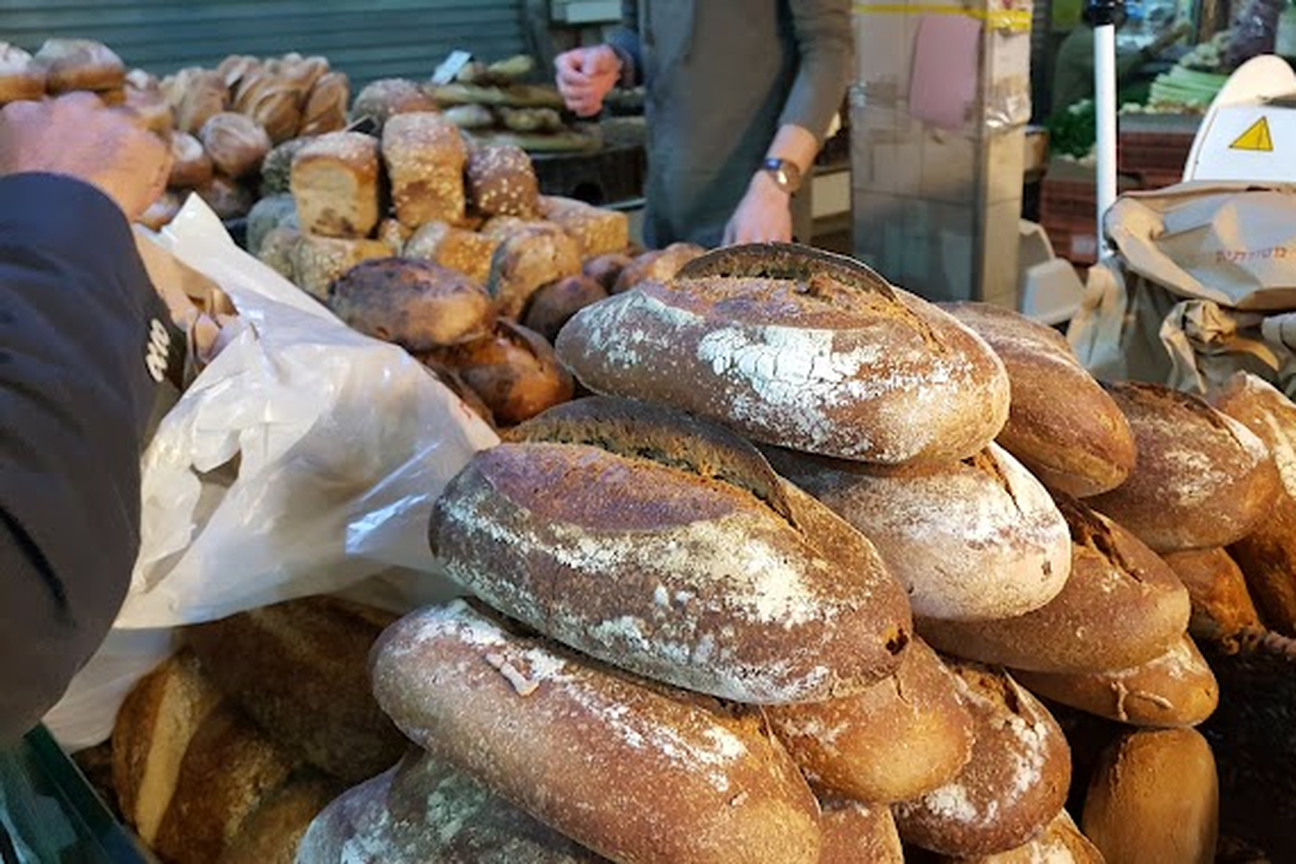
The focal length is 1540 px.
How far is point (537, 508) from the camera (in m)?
0.93
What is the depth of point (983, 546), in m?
1.02
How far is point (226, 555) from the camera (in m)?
1.23
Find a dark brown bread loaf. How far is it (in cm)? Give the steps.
Location: (671, 558)
Edges: (453, 480), (903, 640)
Size in pixels = sqrt((903 - 453)**2 + (640 - 480)**2) = 478 px
True size ~ 28.0 cm
Depth = focal length * true size / size in pixels = 1540 * 28.0 / 478 = 90.2 cm
